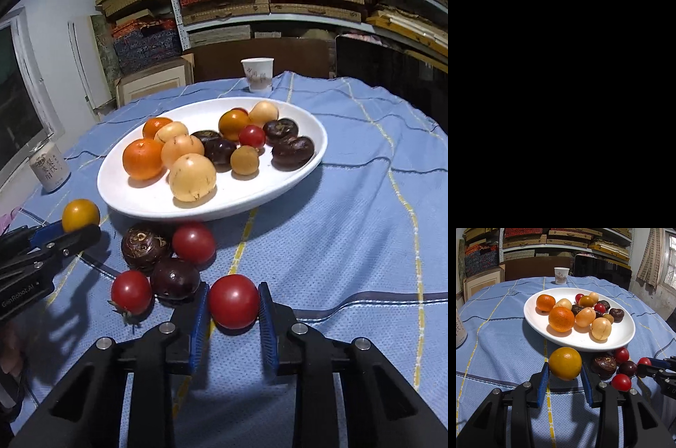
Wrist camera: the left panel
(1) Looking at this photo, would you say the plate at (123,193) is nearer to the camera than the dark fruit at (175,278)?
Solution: Nope
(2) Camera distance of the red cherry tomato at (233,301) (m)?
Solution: 0.106 m from the camera.
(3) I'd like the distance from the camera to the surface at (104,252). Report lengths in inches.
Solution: It's about 7.0 in away.
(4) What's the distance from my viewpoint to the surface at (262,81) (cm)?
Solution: The camera is 39.0 cm from the surface at (262,81).
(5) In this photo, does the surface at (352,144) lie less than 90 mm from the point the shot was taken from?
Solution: Nope
